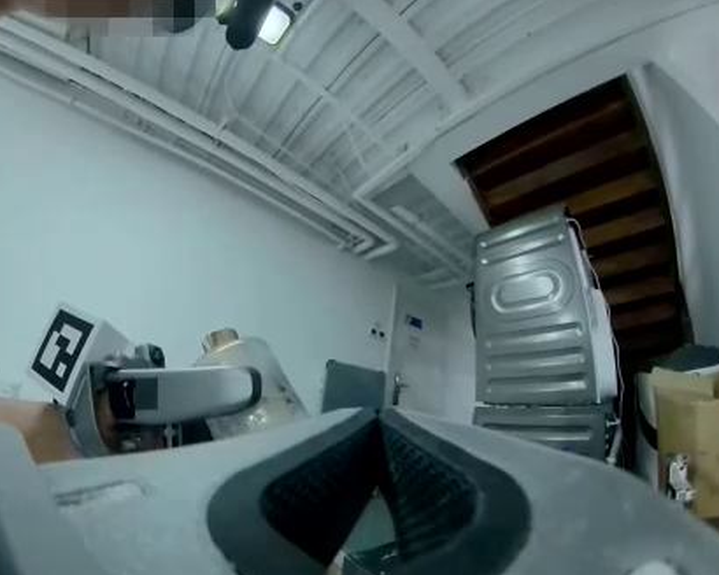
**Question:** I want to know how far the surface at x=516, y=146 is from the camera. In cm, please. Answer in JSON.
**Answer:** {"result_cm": 146.4}

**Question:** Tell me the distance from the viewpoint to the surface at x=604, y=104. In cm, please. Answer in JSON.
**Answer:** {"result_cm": 99.7}

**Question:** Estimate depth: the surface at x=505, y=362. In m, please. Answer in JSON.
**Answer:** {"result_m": 0.951}

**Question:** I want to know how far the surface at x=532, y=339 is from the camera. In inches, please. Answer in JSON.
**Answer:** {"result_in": 35.5}

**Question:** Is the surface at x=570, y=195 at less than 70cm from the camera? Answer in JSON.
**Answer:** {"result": false}

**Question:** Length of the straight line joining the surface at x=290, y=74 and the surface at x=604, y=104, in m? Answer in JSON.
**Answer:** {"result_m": 2.015}

